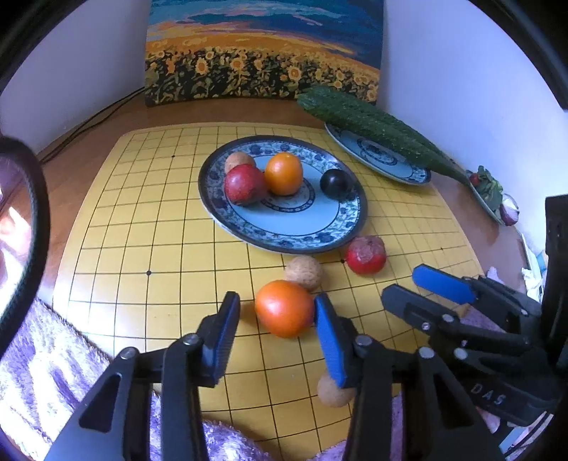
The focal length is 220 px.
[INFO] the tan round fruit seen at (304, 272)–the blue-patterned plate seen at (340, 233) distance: 2.2 in.
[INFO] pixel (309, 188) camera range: 7.7 in.
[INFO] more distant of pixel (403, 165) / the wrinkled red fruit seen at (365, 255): Pixel (403, 165).
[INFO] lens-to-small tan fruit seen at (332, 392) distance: 3.6 in.
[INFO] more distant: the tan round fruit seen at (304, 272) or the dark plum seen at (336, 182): The dark plum.
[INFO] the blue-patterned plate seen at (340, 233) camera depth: 6.4 in.
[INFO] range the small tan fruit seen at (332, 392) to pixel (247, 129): 11.0 in.
